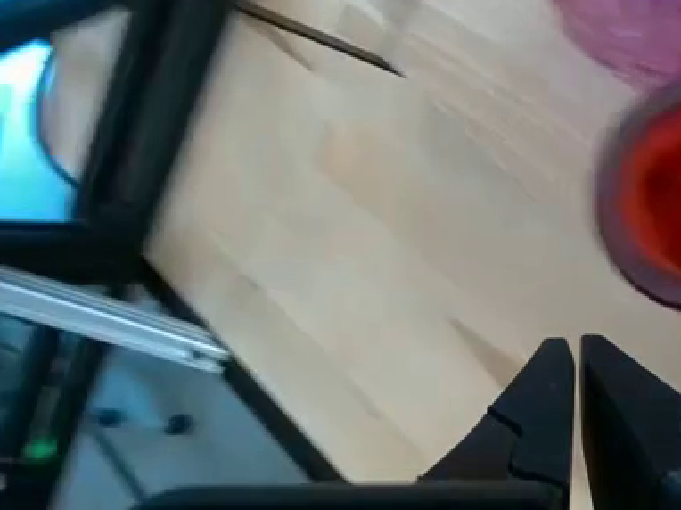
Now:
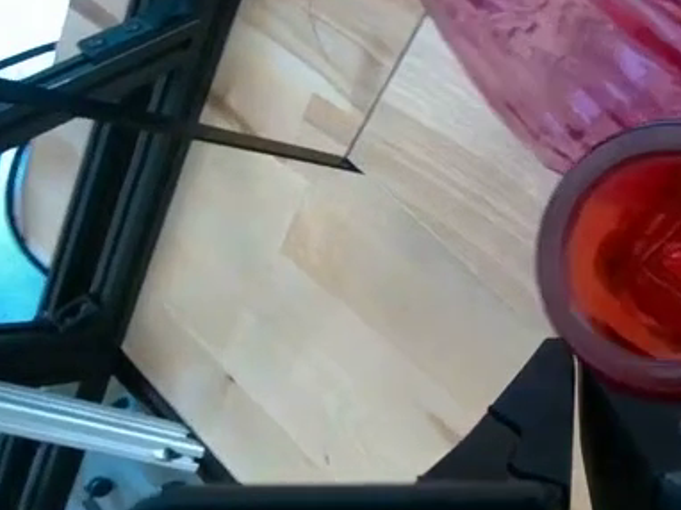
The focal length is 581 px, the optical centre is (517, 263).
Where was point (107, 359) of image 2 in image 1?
[131, 262]
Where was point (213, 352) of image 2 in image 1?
[238, 258]
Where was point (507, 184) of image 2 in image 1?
[544, 83]
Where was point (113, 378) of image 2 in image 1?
[137, 283]
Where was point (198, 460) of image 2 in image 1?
[224, 364]
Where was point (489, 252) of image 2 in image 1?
[524, 148]
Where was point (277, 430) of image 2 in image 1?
[300, 332]
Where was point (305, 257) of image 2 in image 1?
[334, 166]
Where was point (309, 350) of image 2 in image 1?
[335, 255]
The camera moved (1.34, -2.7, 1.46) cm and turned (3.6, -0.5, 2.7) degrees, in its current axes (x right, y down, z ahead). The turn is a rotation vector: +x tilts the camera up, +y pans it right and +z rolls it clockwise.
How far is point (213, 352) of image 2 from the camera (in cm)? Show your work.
Same point in image 1: (238, 258)
Lens distortion: small
Without the rotation = (238, 258) rotated by (-3.6, 0.5, -2.7) degrees = (245, 307)
Shift in y = 307 − 352 = -45 px
Pixels from centre = 307 − 263 = 44 px
Depth = (focal length × move down − pixels from centre × move ahead) / shift = (581 × (-2.7) − 44 × 1.46) / (-45) = (-1568.7 − 64.24) / (-45) = -1632.94 / (-45) = 36.3 cm
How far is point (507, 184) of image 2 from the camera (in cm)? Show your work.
Same point in image 1: (544, 83)
Lens distortion: small
Without the rotation = (544, 83) rotated by (-3.6, 0.5, -2.7) degrees = (541, 121)
Shift in y = 121 − 184 = -63 px
Pixels from centre = 121 − 263 = -142 px
Depth = (focal length × move down − pixels from centre × move ahead) / shift = (581 × (-2.7) − (-142) × 1.46) / (-63) = (-1568.7 − (-207.32)) / (-63) = -1361.38 / (-63) = 21.6 cm
